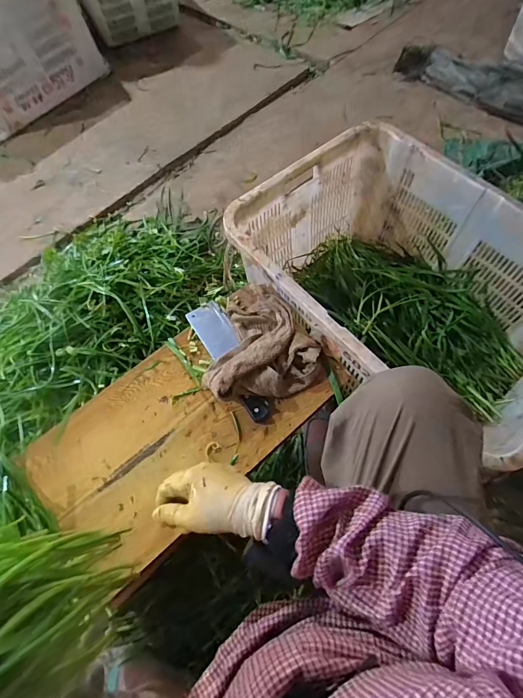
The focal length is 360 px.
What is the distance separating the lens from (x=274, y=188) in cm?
79.7

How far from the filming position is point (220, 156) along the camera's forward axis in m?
1.41

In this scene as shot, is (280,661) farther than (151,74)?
No

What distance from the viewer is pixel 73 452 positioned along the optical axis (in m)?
0.66

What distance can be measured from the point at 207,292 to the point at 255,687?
90.6cm

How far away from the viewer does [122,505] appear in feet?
2.02

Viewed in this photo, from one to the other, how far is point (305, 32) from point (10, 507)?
236.2 centimetres

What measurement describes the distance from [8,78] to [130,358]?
4.557 ft

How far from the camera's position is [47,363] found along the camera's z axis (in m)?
0.85

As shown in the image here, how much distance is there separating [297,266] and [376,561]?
33.64 inches

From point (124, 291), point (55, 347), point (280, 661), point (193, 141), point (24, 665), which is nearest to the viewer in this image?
point (24, 665)

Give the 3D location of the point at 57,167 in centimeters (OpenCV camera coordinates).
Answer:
(-78.0, -69.4, 138.8)

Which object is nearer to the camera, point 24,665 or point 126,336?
point 24,665

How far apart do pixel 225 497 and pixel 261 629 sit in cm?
14.2

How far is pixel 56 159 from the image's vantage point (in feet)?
4.64

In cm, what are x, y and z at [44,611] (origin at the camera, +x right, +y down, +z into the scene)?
(-18.0, 21.7, 30.0)

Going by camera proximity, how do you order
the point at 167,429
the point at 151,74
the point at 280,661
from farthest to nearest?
the point at 151,74, the point at 167,429, the point at 280,661

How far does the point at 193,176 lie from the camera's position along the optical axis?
4.513ft

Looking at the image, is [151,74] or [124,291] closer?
[124,291]

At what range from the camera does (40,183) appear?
1337 mm

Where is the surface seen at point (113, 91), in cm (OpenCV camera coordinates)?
(-67.2, -117.2, 165.4)

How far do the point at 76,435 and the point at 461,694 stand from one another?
64.9 cm

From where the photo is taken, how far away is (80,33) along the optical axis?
156.4cm
